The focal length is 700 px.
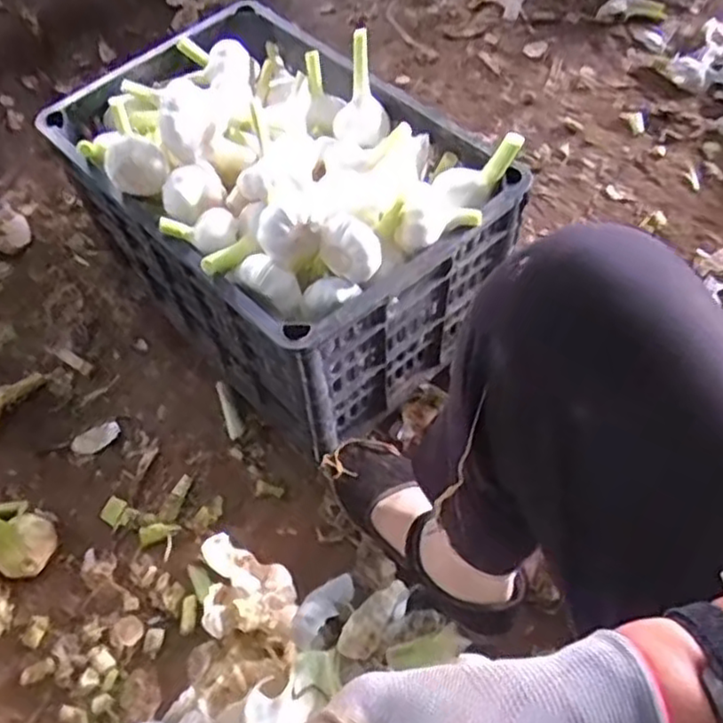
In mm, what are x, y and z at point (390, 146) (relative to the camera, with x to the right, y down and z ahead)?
(27, -202, 667)

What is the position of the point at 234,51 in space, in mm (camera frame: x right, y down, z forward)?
(-133, -327, 745)

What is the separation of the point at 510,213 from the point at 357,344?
0.19 m

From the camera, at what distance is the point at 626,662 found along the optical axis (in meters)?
0.27

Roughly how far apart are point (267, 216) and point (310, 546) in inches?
12.86

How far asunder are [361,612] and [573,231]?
1.385 feet

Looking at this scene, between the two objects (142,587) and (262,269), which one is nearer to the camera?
(262,269)

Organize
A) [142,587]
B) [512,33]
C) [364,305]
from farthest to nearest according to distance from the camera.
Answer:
[512,33] → [142,587] → [364,305]

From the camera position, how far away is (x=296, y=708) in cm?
56.9

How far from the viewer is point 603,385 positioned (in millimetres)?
349

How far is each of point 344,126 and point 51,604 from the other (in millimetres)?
554

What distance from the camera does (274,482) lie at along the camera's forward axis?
72.8 centimetres

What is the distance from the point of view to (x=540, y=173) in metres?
0.93

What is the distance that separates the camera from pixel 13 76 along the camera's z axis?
3.250 ft

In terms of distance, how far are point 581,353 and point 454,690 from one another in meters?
0.17

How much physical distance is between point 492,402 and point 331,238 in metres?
0.27

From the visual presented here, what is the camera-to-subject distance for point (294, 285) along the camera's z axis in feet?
1.99

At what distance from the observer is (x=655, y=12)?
3.181 feet

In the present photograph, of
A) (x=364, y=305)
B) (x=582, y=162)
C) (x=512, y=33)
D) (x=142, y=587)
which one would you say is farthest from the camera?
(x=512, y=33)

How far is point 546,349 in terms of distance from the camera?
0.35m

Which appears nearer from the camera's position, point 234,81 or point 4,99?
point 234,81

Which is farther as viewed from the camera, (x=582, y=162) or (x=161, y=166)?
(x=582, y=162)

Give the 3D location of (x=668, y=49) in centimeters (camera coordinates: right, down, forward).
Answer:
(40.3, -41.0, 94.3)
